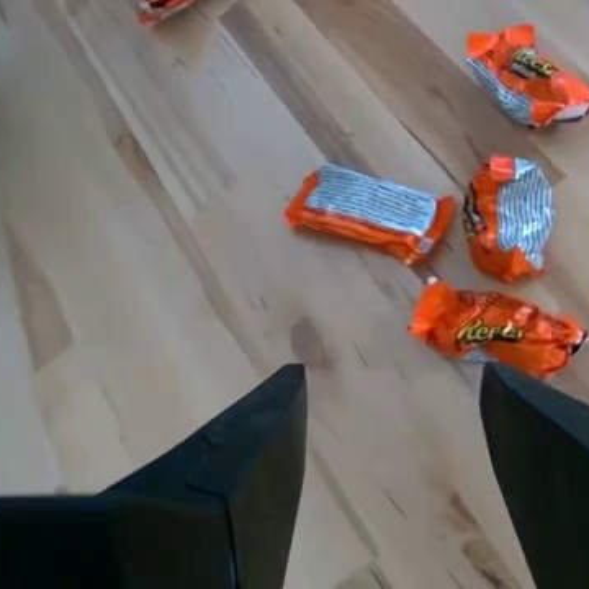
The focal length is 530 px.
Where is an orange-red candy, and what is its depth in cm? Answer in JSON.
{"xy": [478, 326], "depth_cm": 23.4}
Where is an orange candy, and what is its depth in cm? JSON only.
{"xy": [347, 205], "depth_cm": 27.3}
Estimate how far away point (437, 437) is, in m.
0.245
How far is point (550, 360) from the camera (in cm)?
22.2
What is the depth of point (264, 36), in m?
0.332
